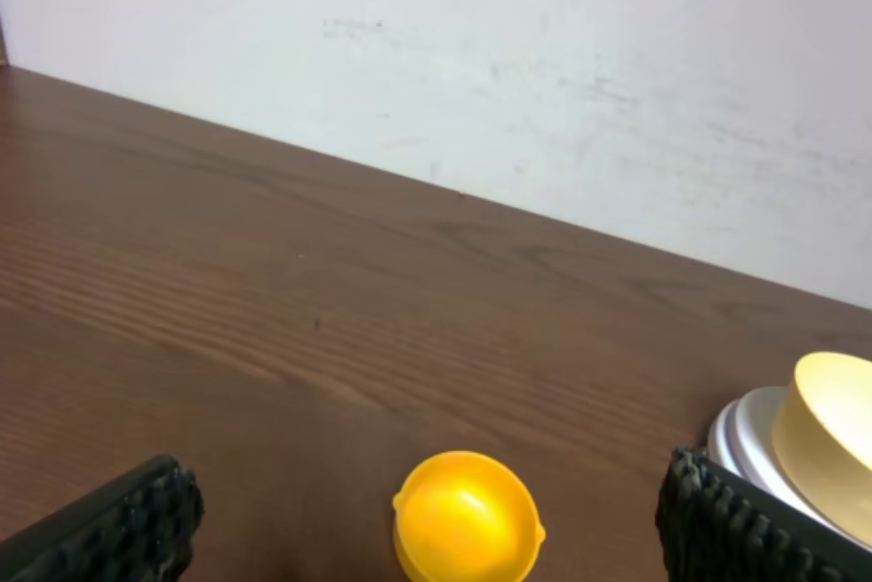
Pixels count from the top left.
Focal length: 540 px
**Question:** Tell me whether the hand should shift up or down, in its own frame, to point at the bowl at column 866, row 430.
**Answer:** Down.

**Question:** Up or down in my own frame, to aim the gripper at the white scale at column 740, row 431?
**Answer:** Down.

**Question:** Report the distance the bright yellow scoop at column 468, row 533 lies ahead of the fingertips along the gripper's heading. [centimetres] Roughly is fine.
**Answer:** 11 cm.

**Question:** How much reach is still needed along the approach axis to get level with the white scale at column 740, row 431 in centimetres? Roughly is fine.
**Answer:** 18 cm.

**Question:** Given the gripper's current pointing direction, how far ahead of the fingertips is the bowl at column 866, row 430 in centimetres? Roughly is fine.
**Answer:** 18 cm.

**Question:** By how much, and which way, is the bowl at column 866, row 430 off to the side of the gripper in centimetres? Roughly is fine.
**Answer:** 26 cm right.

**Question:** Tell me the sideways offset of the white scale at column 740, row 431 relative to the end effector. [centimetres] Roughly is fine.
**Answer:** 18 cm right.

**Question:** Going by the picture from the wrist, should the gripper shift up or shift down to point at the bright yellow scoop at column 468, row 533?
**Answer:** Down.

